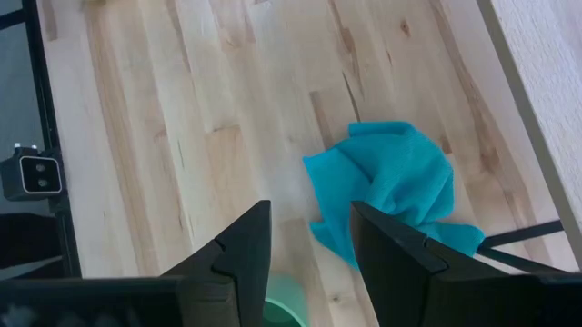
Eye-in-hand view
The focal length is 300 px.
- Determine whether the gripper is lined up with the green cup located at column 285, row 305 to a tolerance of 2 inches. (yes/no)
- no
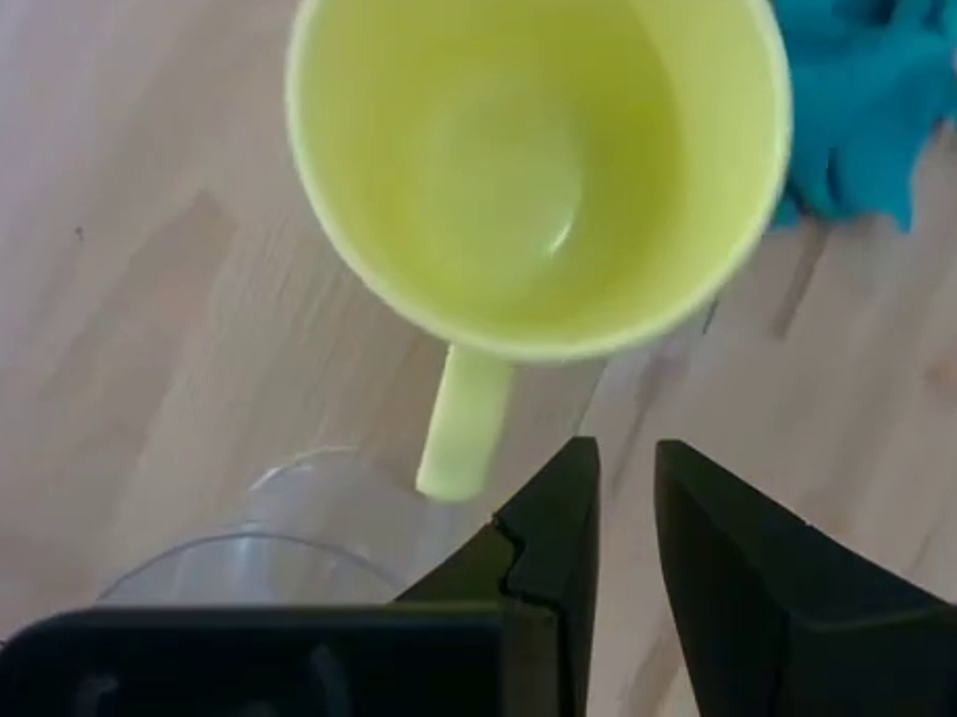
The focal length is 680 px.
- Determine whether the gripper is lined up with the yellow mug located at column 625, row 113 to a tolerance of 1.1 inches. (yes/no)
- no
